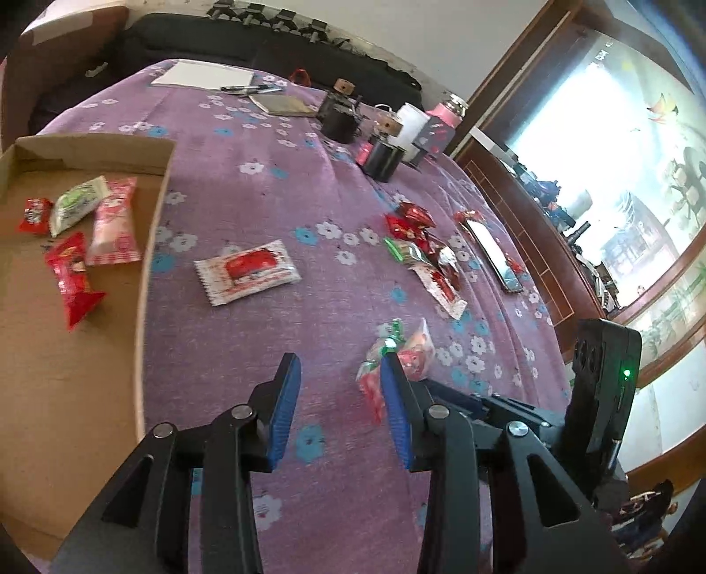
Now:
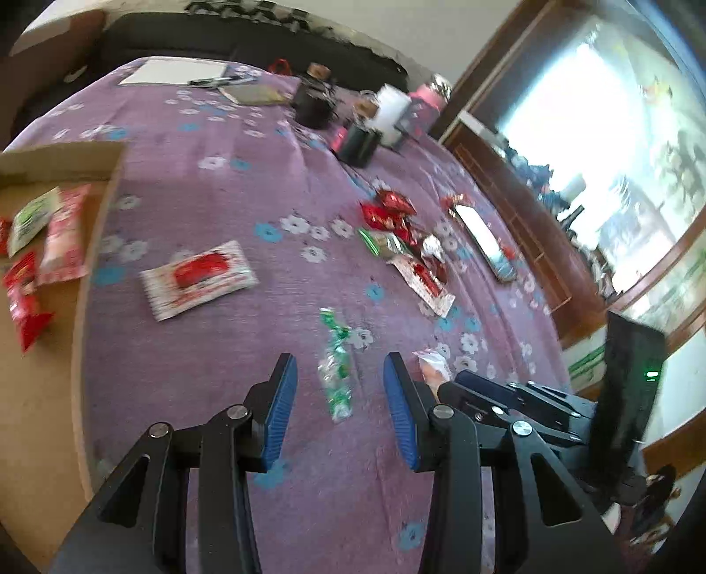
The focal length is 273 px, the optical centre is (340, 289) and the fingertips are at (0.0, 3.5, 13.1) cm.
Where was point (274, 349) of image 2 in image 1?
[313, 339]
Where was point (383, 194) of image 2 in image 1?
[405, 206]
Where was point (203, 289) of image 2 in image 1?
[253, 281]
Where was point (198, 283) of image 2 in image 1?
[248, 275]
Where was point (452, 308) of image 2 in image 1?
[465, 313]
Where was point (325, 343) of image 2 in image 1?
[358, 335]
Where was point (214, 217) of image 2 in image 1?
[256, 218]
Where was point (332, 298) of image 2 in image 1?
[363, 297]
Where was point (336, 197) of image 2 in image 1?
[363, 207]
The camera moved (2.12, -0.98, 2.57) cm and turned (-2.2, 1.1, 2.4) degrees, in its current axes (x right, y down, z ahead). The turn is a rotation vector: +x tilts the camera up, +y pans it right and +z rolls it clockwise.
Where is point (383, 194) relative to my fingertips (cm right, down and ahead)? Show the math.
Same point in image 1: (405, 206)
Lens distortion: too large to triangulate
Depth ≈ 27.2 cm
Right of the camera ≈ 4.5 cm
Down from the camera ≈ -10.1 cm
From the fingertips = (right, down, depth) - fingertips = (4.5, -10.1, 27.2) - (0.0, 3.5, 13.1) = (4.5, -13.6, 14.1) cm
If I closed now, would that point be between the fingertips? no
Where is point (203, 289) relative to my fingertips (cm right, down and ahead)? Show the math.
Same point in image 1: (253, 281)
Lens distortion: too large to triangulate
Depth ≈ 15.3 cm
Right of the camera ≈ -8.4 cm
Down from the camera ≈ 0.0 cm
From the fingertips = (right, down, depth) - fingertips = (-8.4, 0.0, 15.3) - (0.0, 3.5, 13.1) = (-8.4, -3.5, 2.2) cm
If I closed now, would that point be between the fingertips? no
